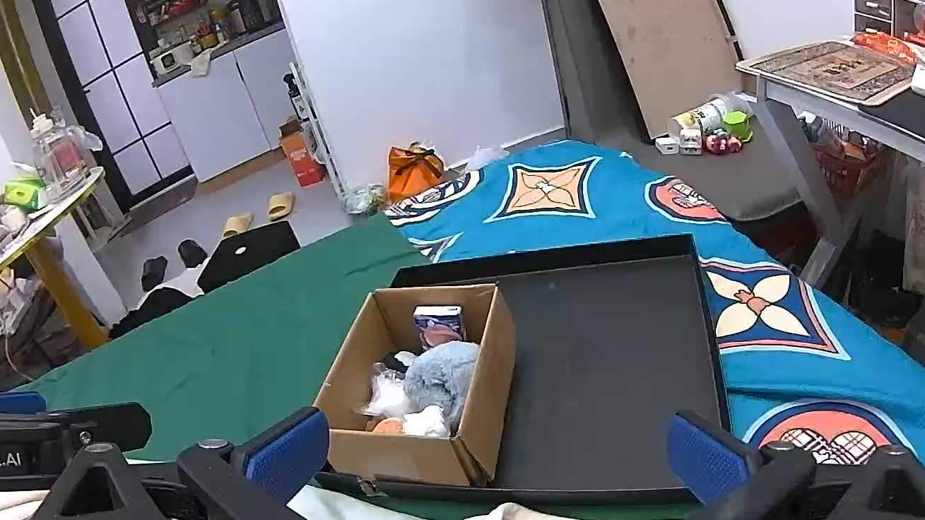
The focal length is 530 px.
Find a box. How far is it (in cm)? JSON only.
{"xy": [463, 458], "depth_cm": 42.2}
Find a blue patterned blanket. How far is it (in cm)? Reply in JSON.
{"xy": [812, 379], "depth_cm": 46.3}
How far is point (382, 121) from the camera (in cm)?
180.3
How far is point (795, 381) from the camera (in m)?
0.469
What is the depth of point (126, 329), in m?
1.429
